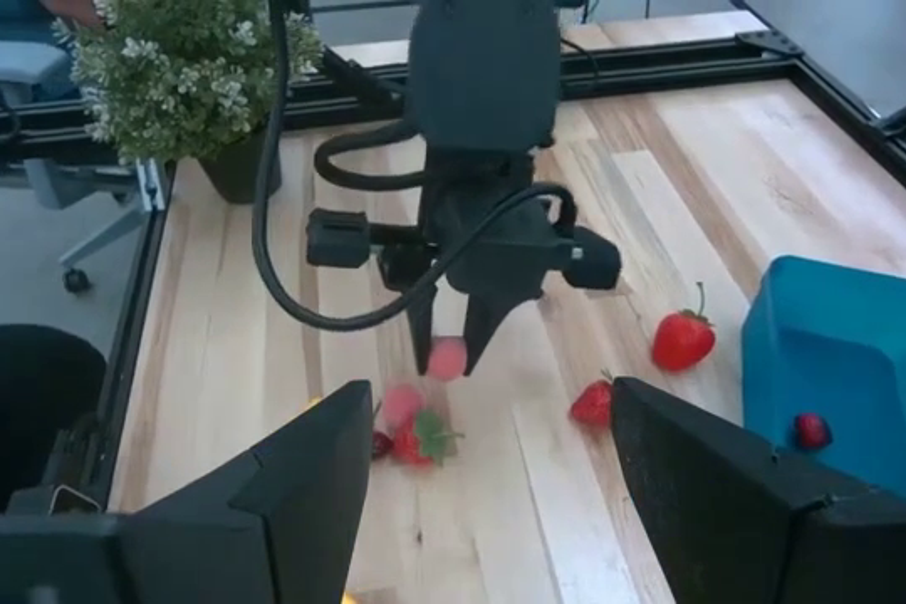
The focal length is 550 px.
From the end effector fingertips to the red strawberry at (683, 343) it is 0.329 m.
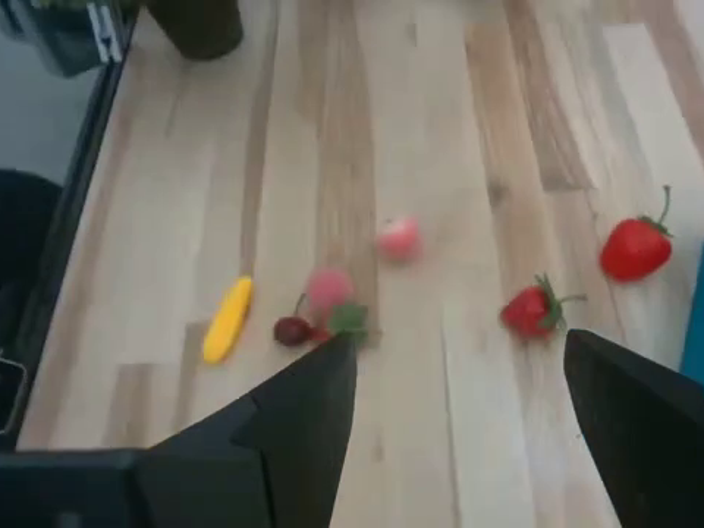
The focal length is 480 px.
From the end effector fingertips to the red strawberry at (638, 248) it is 0.249 m.
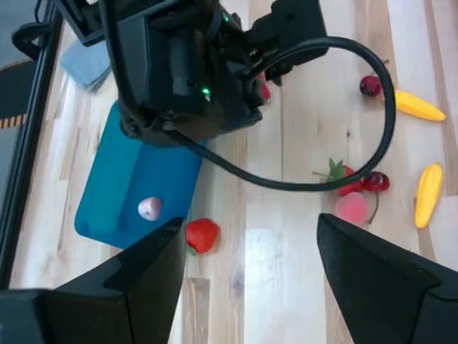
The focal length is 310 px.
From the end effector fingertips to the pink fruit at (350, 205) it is 0.234 m.
